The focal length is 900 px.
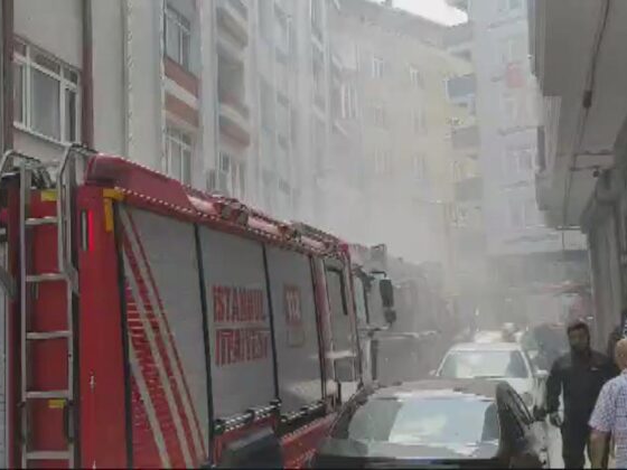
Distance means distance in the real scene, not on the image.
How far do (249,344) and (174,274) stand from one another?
113cm

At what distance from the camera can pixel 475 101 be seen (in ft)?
130

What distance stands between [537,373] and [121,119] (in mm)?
6971

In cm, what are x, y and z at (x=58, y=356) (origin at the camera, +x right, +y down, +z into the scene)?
(-108, 51, 378)

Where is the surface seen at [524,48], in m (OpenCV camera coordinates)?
(8.31, -7.35, 35.95)

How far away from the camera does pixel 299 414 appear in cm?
624

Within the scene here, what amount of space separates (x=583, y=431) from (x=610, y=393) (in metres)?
2.18

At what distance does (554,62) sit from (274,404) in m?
5.19

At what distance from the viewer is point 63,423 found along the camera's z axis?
3.70m

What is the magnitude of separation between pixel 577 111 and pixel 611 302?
1218cm

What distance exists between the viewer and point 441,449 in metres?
5.11

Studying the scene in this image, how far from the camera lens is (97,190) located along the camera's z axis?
379cm

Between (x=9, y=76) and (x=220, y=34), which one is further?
(x=220, y=34)

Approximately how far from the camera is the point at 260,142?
2365 centimetres

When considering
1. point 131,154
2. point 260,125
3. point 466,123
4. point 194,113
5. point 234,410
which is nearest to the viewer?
point 234,410

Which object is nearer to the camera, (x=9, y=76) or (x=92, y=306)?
(x=92, y=306)

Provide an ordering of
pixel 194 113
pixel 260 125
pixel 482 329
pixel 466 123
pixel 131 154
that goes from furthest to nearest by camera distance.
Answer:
pixel 466 123 → pixel 482 329 → pixel 260 125 → pixel 194 113 → pixel 131 154

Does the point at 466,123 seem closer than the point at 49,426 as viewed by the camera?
No

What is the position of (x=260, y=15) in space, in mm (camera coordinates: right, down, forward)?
(-1407, -5817, 23822)

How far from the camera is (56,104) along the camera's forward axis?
38.4 ft

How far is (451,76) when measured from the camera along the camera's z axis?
4616 centimetres

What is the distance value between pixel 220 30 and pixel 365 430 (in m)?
16.0

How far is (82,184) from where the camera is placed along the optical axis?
12.5ft
